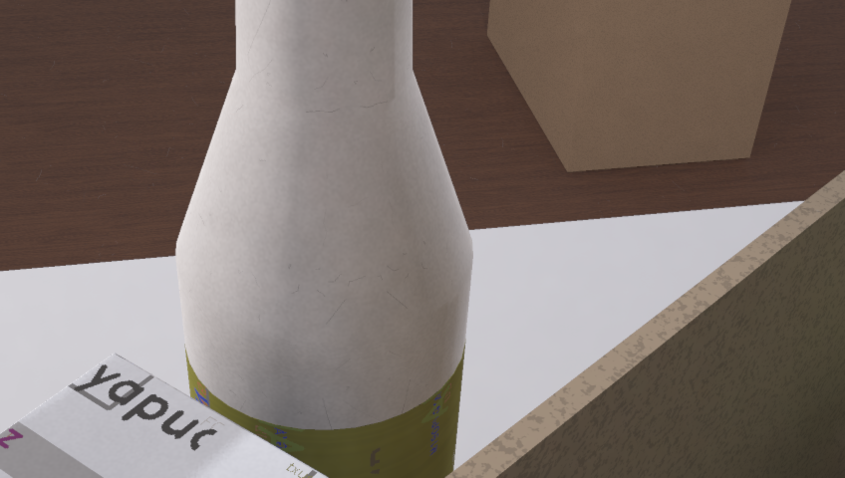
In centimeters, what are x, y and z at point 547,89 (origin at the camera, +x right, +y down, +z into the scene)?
(19.6, -23.5, 170.0)

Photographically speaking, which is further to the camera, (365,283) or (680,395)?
(365,283)

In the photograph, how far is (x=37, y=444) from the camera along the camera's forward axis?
0.183 meters

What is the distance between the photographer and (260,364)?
202 millimetres

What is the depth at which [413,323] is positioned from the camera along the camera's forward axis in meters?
0.201

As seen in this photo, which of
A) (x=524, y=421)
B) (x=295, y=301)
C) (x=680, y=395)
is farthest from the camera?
(x=295, y=301)

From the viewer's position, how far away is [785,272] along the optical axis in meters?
0.178

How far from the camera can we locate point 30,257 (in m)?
1.419

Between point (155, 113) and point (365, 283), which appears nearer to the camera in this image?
point (365, 283)

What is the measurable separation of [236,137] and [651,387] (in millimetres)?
85

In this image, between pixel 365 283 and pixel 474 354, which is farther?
pixel 474 354

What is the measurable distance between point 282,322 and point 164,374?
0.202 metres

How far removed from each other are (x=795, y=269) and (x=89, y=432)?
12.3cm

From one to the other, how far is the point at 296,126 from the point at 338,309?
0.111ft

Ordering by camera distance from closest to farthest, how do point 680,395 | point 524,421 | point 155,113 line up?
point 524,421 → point 680,395 → point 155,113

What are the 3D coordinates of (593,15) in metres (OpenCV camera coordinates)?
(0.235, -0.308, 1.493)

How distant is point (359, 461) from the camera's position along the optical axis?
21.7cm

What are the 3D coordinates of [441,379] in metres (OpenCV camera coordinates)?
(0.004, 0.029, 0.219)

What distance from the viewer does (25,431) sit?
185mm

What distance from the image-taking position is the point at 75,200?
1528mm

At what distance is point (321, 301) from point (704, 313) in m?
0.069

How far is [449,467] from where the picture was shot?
24.6 centimetres

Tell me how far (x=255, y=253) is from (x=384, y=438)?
48 millimetres
